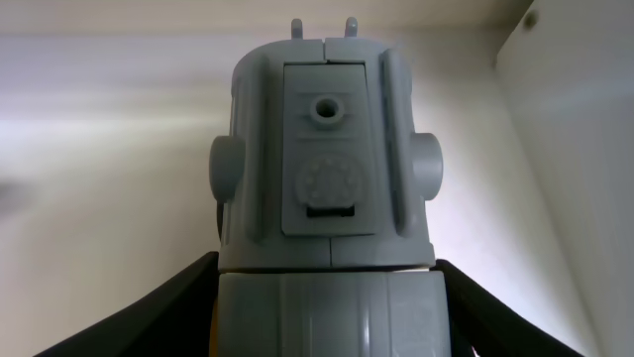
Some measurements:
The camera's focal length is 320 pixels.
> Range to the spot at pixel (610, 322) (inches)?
That's 4.7 in.
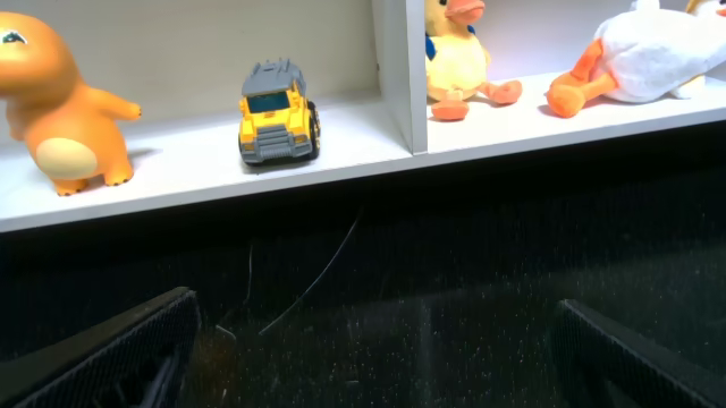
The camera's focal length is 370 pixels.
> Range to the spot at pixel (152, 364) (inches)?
That's 3.2 in.
